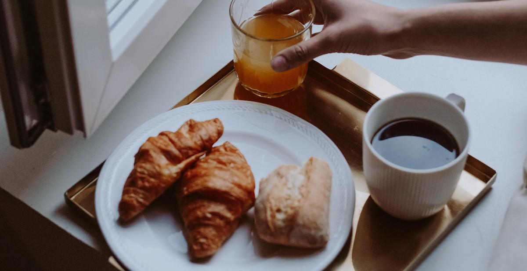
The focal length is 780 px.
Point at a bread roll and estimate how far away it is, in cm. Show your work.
Pixel: (294, 205)
Endpoints: (279, 243), (314, 158)
Span in the image = √((314 − 279)² + (243 − 158)²) = 92 px
True span ≈ 7.6 cm
Distance = focal length × true span ÷ span in the image = 780 × 7.6 ÷ 92 = 64.4 cm
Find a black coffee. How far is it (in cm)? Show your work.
Pixel: (416, 144)
Endpoints: (372, 139), (458, 149)
Span in the image = √((458 − 372)² + (149 − 139)²) = 87 px
True span ≈ 7.1 cm
Distance = focal length × true span ÷ span in the image = 780 × 7.1 ÷ 87 = 63.7 cm
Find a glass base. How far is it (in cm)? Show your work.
Pixel: (268, 94)
Endpoints: (240, 83), (297, 87)
Span in the image = √((297 − 240)² + (87 − 83)²) = 57 px
True span ≈ 5.8 cm
Distance = focal length × true span ÷ span in the image = 780 × 5.8 ÷ 57 = 79.4 cm
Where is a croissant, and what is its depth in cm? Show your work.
Pixel: (214, 199)
Endpoints: (194, 258), (232, 144)
Span in the image = √((232 − 194)² + (258 − 144)²) = 120 px
True span ≈ 9.9 cm
Distance = focal length × true span ÷ span in the image = 780 × 9.9 ÷ 120 = 64.3 cm
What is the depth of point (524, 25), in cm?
71.1
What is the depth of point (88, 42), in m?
0.579
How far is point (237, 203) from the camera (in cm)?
64.5
